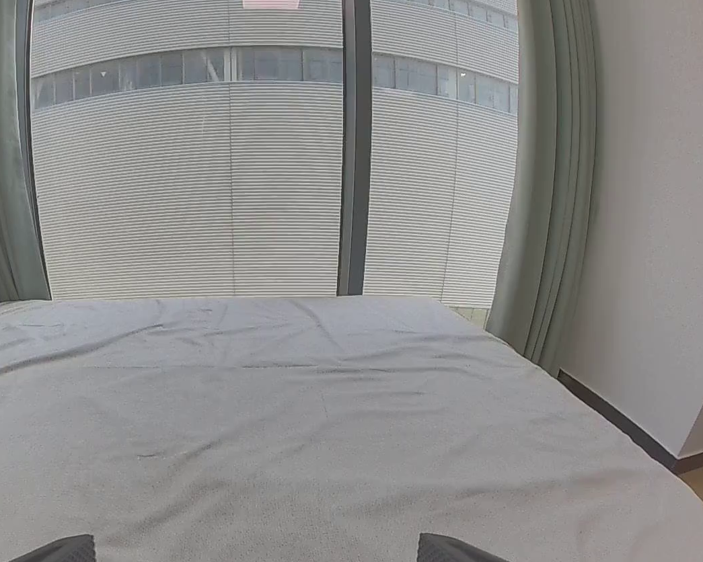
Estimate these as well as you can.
point 333,455 further than 0.2 m from cam
True or false?
true
point 451,87 further than 4 m from cam
True or false?
false
point 482,335 further than 0.8 m from cam
True or false?
true
point 89,88 further than 0.56 m from cam
True or false?
true
point 428,286 further than 0.7 m from cam
True or false?
true
point 331,304 further than 0.6 m from cam
True or false?
true
